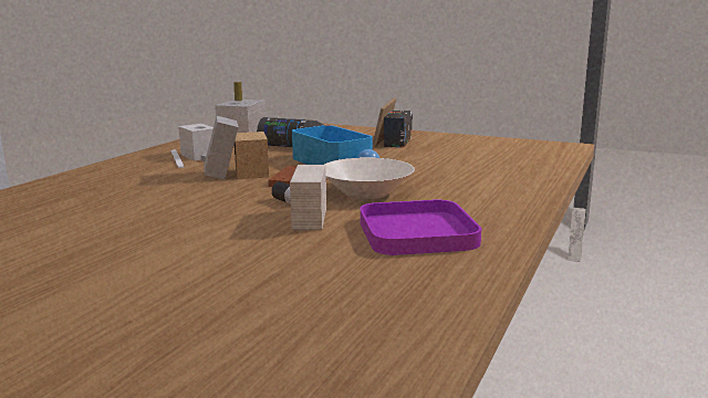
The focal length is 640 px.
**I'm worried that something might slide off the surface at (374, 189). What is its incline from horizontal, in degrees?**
44

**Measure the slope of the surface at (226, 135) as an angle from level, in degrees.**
90

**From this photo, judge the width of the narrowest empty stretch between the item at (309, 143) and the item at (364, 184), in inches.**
2.0

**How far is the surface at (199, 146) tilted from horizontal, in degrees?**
89

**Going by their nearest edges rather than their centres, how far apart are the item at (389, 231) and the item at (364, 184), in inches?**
1.9

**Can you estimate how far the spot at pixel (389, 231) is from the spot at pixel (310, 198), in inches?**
4.2

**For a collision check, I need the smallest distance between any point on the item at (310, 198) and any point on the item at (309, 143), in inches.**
7.5

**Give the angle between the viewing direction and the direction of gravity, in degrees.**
73

